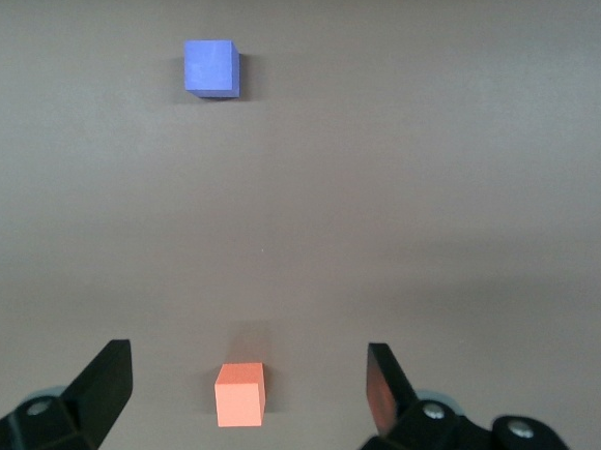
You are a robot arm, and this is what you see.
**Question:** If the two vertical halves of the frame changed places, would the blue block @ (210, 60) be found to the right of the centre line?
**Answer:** yes

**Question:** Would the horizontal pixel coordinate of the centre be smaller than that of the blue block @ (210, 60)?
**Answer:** no

